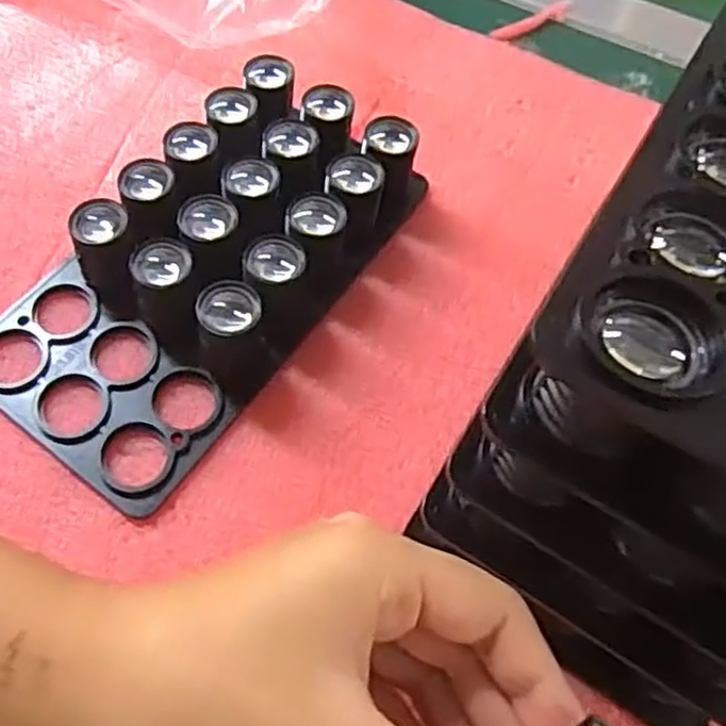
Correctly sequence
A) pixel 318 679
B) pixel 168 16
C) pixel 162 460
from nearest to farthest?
pixel 318 679, pixel 162 460, pixel 168 16

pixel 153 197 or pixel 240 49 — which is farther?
pixel 240 49

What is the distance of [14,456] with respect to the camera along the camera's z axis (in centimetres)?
25.4

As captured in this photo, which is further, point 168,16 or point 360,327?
point 168,16

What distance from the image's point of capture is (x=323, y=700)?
0.175 meters

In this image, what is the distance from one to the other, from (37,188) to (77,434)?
124 mm

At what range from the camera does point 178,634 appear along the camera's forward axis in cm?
18.1

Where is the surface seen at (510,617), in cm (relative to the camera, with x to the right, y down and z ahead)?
(3.5, 6.3, 20.4)

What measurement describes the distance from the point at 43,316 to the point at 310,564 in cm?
16.0

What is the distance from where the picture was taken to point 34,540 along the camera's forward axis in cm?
24.4

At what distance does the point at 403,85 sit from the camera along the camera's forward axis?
0.374 m

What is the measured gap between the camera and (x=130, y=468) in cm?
25.8

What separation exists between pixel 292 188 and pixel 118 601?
0.169 meters

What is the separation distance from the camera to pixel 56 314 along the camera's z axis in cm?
28.2

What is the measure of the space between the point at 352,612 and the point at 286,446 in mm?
95

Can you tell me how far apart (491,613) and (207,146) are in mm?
200

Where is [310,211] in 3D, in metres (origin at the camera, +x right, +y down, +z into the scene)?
(-0.023, -0.061, 0.289)

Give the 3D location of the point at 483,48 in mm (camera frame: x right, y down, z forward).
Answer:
(60, -166, 390)

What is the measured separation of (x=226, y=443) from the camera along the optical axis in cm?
26.9

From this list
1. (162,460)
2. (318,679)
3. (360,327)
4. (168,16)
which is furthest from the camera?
(168,16)

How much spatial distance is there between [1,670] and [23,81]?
0.287 meters

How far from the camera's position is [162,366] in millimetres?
276
